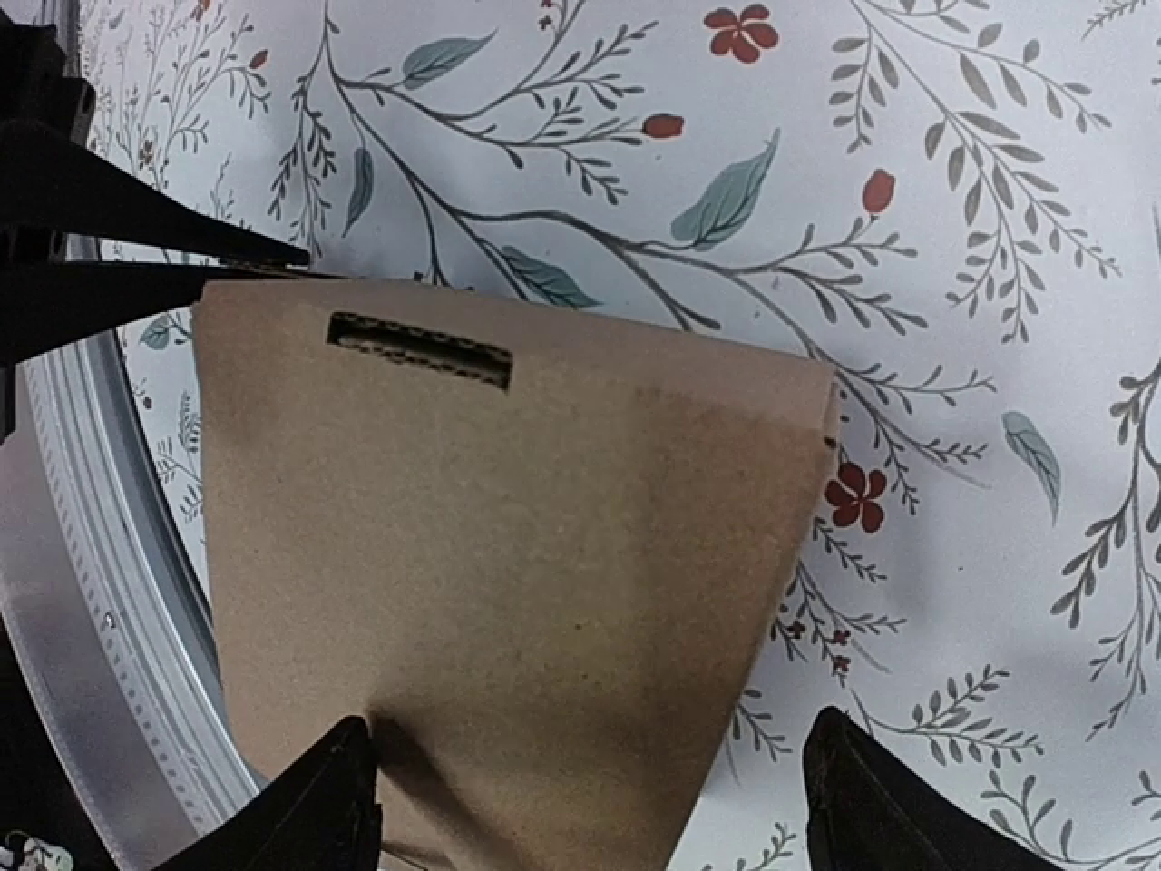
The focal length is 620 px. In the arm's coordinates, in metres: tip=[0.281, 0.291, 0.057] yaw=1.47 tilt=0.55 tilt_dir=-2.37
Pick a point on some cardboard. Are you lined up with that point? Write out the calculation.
Cardboard: pixel (505, 527)
Going straight down, the gripper lands at: (590, 750)
Offset right in the picture: about -0.002 m
Offset up in the picture: about 0.043 m
Picture right, in the arm's axes = (cos(yaw), sin(yaw)) = (cos(1.47), sin(1.47)) = (0.101, 0.995)
Picture up, in the arm's axes = (-sin(yaw), cos(yaw)) = (-0.995, 0.101)
Move = offset right * picture right + offset up * picture up = -0.002 * (0.101, 0.995) + 0.043 * (-0.995, 0.101) = (-0.043, 0.002) m
Target = tip + move = (0.281, 0.291) + (-0.043, 0.002) = (0.238, 0.293) m
Distance to move = sqrt((-0.043)^2 + 0.002^2) = 0.043 m
Lined up (within 0.02 m)? 0.043 >= 0.02, so no
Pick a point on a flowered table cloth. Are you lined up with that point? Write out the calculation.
Flowered table cloth: pixel (900, 191)
Going straight down, the gripper lands at: (590, 750)
Offset right in the picture: about 0.049 m
Offset up in the picture: about 0.098 m
Picture right, in the arm's axes = (cos(yaw), sin(yaw)) = (cos(1.47), sin(1.47)) = (0.101, 0.995)
Picture up, in the arm's axes = (-sin(yaw), cos(yaw)) = (-0.995, 0.101)
Move = offset right * picture right + offset up * picture up = 0.049 * (0.101, 0.995) + 0.098 * (-0.995, 0.101) = (-0.093, 0.059) m
Target = tip + move = (0.281, 0.291) + (-0.093, 0.059) = (0.188, 0.350) m
Distance to move = sqrt((-0.093)^2 + 0.059^2) = 0.110 m
Lined up (within 0.02 m)? 0.110 >= 0.02, so no
